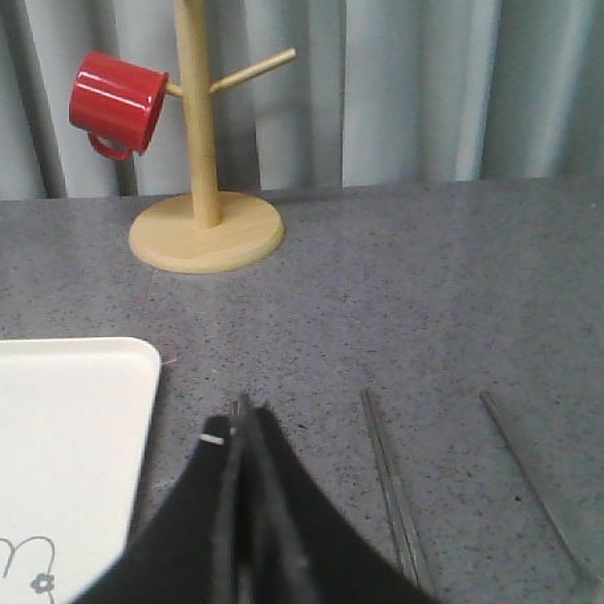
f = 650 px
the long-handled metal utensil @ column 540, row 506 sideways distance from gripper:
right: 16.1 centimeters
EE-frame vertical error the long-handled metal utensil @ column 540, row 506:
down: 16.4 centimeters
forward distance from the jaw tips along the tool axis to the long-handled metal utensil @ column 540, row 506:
19.2 centimeters
